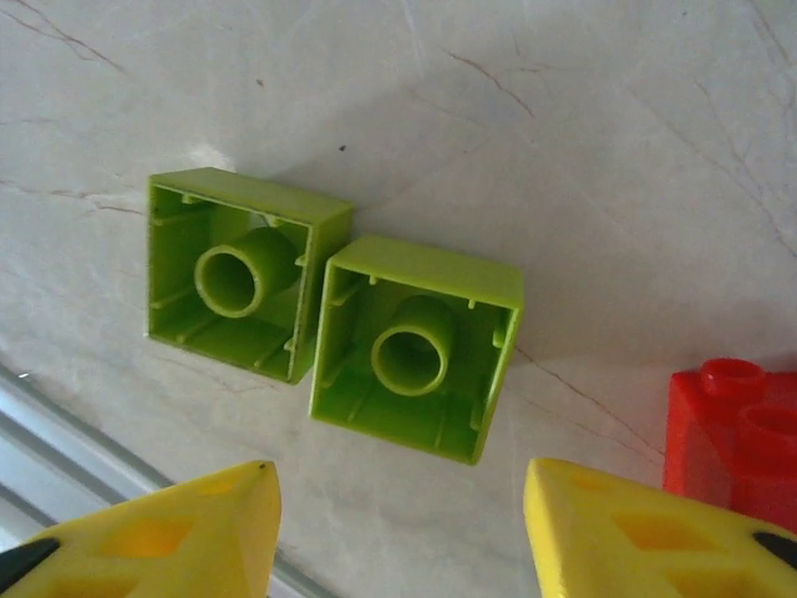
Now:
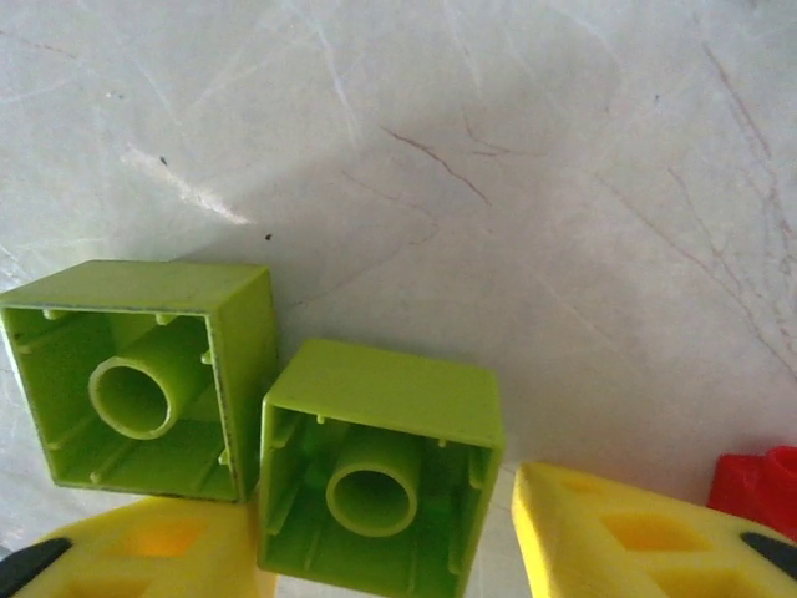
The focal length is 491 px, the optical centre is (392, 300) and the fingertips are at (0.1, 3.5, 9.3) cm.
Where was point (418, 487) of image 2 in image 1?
[449, 355]
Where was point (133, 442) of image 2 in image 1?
[218, 318]
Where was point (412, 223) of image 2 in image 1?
[465, 134]
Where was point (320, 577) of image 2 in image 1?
[360, 428]
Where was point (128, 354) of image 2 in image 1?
[236, 245]
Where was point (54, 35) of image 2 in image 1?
out of view
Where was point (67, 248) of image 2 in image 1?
[178, 161]
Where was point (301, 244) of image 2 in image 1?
[370, 155]
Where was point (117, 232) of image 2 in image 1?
[220, 147]
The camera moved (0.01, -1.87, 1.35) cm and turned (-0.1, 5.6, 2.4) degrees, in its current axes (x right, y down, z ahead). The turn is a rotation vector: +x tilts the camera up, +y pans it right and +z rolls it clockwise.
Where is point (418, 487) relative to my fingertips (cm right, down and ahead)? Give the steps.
In image 1: (449, 355)
Lens distortion: small
Without the rotation = (449, 355) rotated by (0.1, -5.6, -2.4) degrees = (403, 352)
Parallax in y = 352 − 487 = -135 px
Pixels from centre = 352 − 300 = 52 px
Depth = (focal length × move down − pixels from centre × move ahead) / parallax = (491 × (-1.87) − 52 × 1.35) / (-135) = (-918.17 − 70.2) / (-135) = -988.37 / (-135) = 7.3 cm
Right of the camera = (x − centre x) × depth / focal length = (418 − 392) × 7.3 / 491 = 0.4 cm
Down from the camera = (y − centre y) × depth / focal length = (487 − 300) × 7.3 / 491 = 2.8 cm
From the fingertips = (right, down, depth) − fingertips = (0.4, 2.8, 7.3) − (0.1, 3.5, 9.3) = (0.3, -0.7, -2.0) cm
Would closing now pinch that exact spot? maybe
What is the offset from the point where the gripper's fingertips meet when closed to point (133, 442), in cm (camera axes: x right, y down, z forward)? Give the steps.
In image 1: (218, 318)
Lens distortion: small
Without the rotation = (218, 318) rotated by (0.1, -5.6, -2.4) degrees = (163, 326)
Parallax in y = 326 − 442 = -116 px
Pixels from centre = 326 − 300 = 26 px
Depth = (focal length × move down − pixels from centre × move ahead) / parallax = (491 × (-1.87) − 26 × 1.35) / (-116) = (-918.17 − 35.1) / (-116) = -953.27 / (-116) = 8.2 cm
Right of the camera = (x − centre x) × depth / focal length = (133 − 392) × 8.2 / 491 = -4.3 cm
Down from the camera = (y − centre y) × depth / focal length = (442 − 300) × 8.2 / 491 = 2.4 cm
From the fingertips = (right, down, depth) − fingertips = (-4.3, 2.4, 8.2) − (0.1, 3.5, 9.3) = (-4.4, -1.1, -1.1) cm
Would closing now pinch that exact spot? maybe
